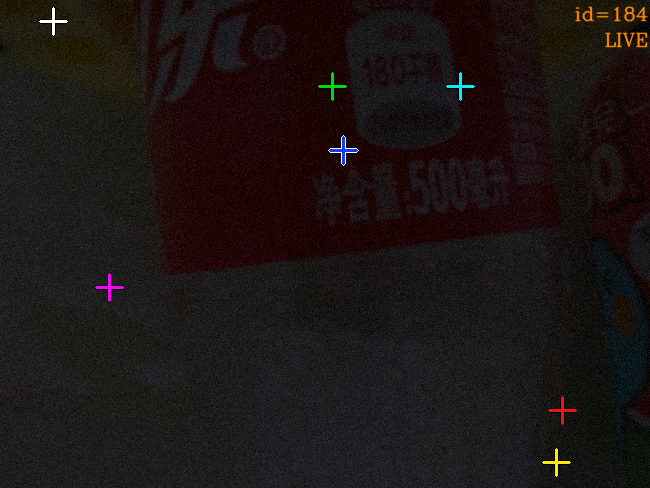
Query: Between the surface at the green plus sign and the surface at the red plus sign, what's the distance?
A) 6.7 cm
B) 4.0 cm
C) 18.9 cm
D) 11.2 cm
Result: D
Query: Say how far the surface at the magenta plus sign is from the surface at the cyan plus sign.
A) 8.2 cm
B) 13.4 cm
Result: A
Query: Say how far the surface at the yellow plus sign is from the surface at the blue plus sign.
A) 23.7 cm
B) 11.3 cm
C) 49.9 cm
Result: B
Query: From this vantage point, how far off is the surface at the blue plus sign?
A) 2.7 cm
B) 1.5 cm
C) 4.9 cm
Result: C
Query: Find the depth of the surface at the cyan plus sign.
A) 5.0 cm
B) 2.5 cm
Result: A
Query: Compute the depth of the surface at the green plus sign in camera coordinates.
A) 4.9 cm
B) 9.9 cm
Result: A
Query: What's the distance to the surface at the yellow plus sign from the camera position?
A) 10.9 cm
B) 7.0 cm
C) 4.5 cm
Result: A
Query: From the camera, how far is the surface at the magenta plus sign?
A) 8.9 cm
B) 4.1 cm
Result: A
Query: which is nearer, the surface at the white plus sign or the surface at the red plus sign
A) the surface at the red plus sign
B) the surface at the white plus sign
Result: B
